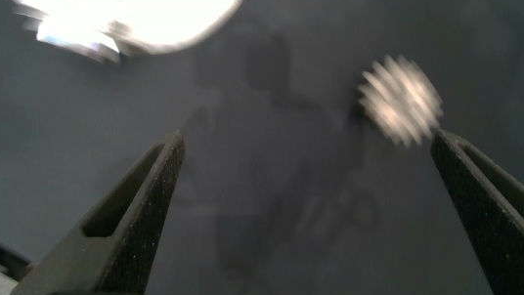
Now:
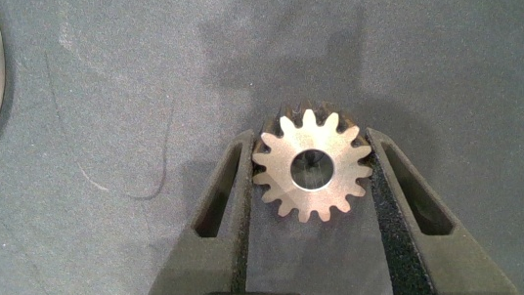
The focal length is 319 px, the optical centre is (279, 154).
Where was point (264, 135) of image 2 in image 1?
[377, 64]
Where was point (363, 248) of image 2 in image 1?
[388, 163]
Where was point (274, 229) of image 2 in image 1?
[340, 137]
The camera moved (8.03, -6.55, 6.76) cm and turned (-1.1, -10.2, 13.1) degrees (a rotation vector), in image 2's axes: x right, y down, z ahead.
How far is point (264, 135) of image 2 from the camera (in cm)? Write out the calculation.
Match in image 1: (377, 64)
Lens distortion: small
With the camera's turn undone = (377, 64) rotated by (1.1, 10.2, -13.1) degrees = (417, 23)
Disparity in x = 417 - 264 = 153 px
Pixels from centre = 417 - 279 = 138 px
Depth = (focal length * move right - pixels from centre * move ahead) / disparity = (319 * 8.03 - 138 * 6.76) / 153 = (2561.57 - 932.88) / 153 = 1628.69 / 153 = 10.6 cm
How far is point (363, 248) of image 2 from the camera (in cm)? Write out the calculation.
Match in image 1: (388, 163)
Lens distortion: small
With the camera's turn undone = (388, 163) rotated by (1.1, 10.2, -13.1) degrees = (454, 124)
Disparity in y = 124 - 248 = -124 px
Pixels from centre = 124 - 154 = -30 px
Depth = (focal length * move down - pixels from centre * move ahead) / disparity = (319 * (-6.55) - (-30) * 6.76) / (-124) = (-2089.45 - (-202.8)) / (-124) = -1886.65 / (-124) = 15.2 cm
